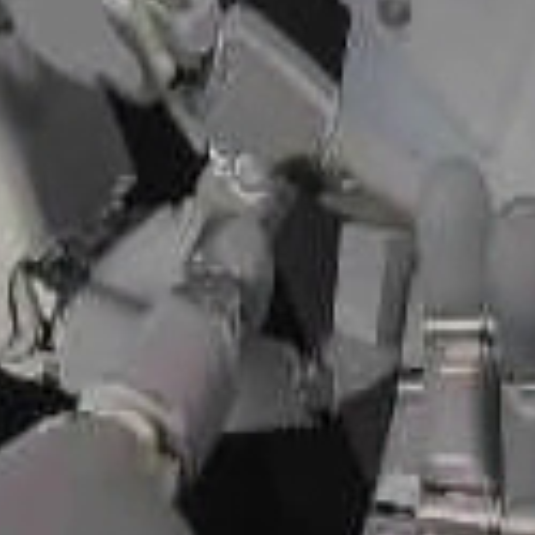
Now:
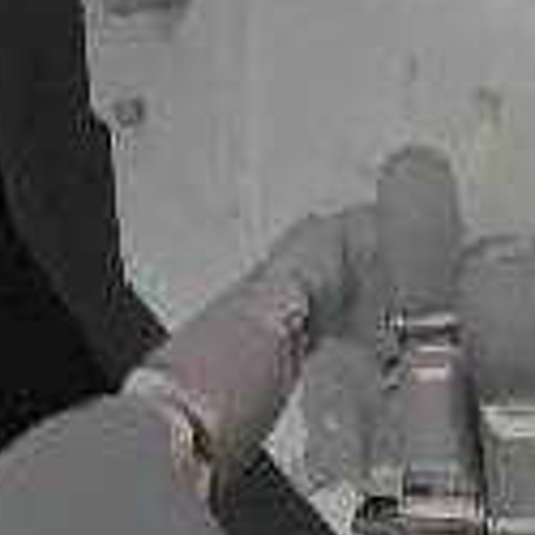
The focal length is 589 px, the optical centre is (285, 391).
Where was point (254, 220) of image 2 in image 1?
[518, 166]
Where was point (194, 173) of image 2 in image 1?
[462, 95]
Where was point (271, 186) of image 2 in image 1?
out of view
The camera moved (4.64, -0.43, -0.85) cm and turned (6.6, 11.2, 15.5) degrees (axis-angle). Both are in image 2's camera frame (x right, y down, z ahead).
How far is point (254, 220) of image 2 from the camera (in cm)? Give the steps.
Same point in image 1: (518, 166)
Lens distortion: too large to triangulate
Estimated depth ~ 26.4 cm
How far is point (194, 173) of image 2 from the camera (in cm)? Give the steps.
Same point in image 1: (462, 95)
Lens distortion: too large to triangulate
Estimated depth ~ 27.3 cm
